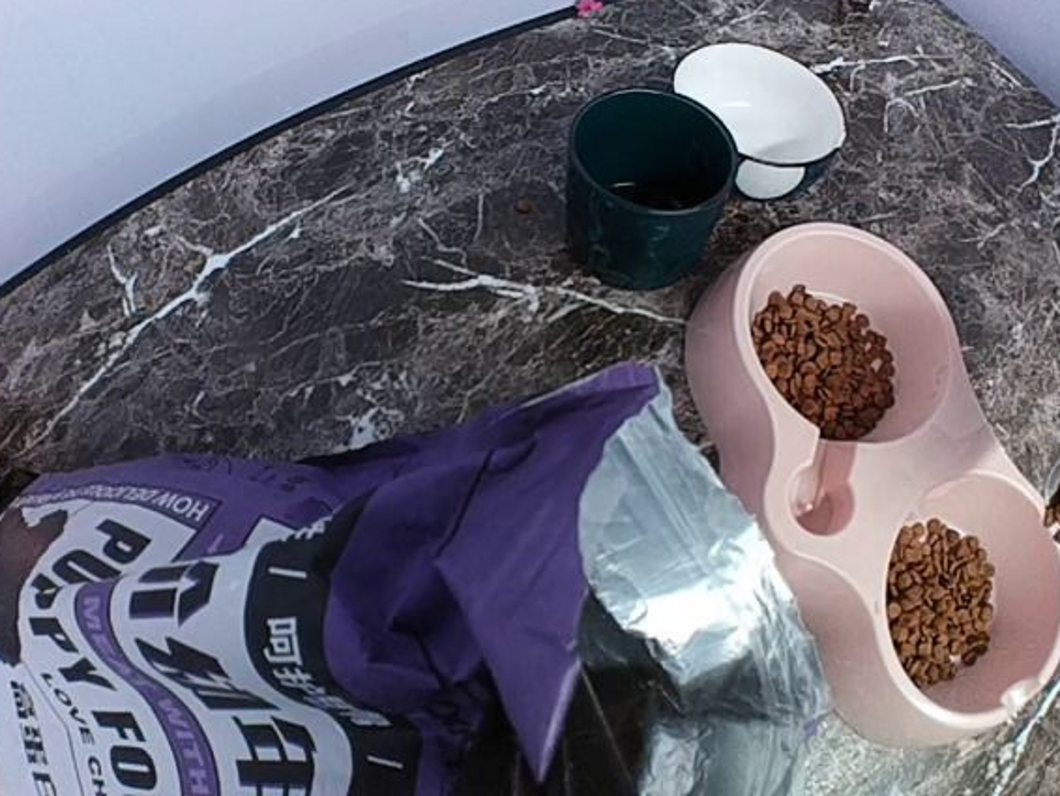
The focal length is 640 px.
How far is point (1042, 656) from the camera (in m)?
0.230
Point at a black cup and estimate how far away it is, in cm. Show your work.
Position in the image: (652, 158)
Opposite edges: (639, 288), (659, 92)
Size in the image = sqrt((659 - 639)**2 + (288 - 92)**2) = 197 px
True size ~ 11.1 cm
Depth = focal length * true size / size in the image = 640 * 11.1 / 197 = 36.1 cm
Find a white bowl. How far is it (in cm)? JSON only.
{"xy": [781, 117], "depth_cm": 38.5}
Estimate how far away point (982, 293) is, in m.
0.372
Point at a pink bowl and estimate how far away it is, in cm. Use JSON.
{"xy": [832, 504], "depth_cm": 27.5}
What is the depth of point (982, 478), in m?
0.271
